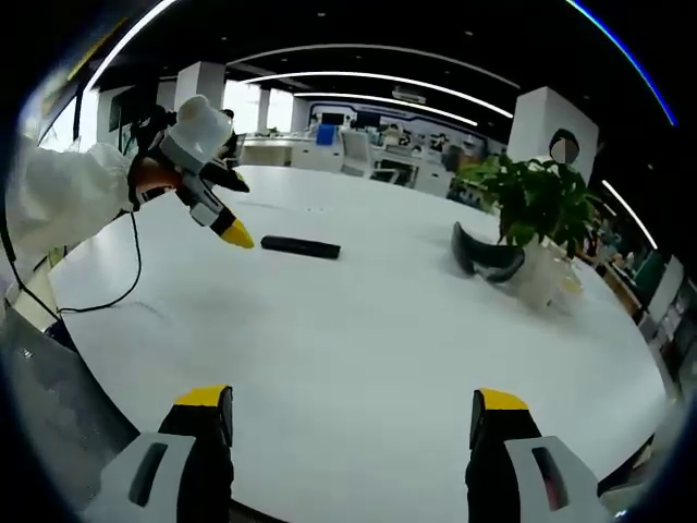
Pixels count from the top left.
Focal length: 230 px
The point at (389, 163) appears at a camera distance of 2.40 m.
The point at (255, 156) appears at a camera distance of 2.62 m.
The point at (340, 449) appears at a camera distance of 0.17 m.
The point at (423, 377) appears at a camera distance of 0.24 m.
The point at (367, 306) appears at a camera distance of 0.33 m.
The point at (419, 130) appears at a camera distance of 4.44 m.
